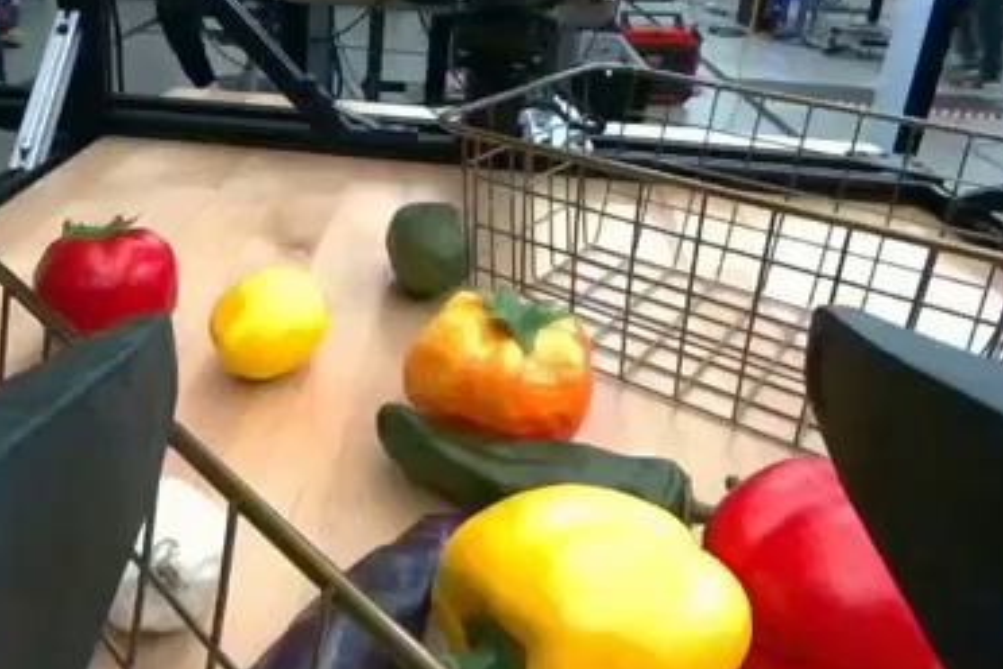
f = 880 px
<question>Would a finger opening of 12 cm be too small for the orange-yellow tomato near (494, 368)? Reply YES or NO.</question>
<answer>NO</answer>
<question>If the orange-yellow tomato near (494, 368) were picked up and set down at the red pepper near (837, 646), which way would it have moved across the image: left or right?</question>
<answer>Right</answer>
<question>Tell me whether the yellow pepper near (586, 602) is left or right of the red pepper near (837, 646) in the image.</question>
<answer>Left</answer>
<question>The orange-yellow tomato near (494, 368) is where the red pepper near (837, 646) needs to go. Does it have to move closer to the camera or farther from the camera?</question>
<answer>Farther</answer>
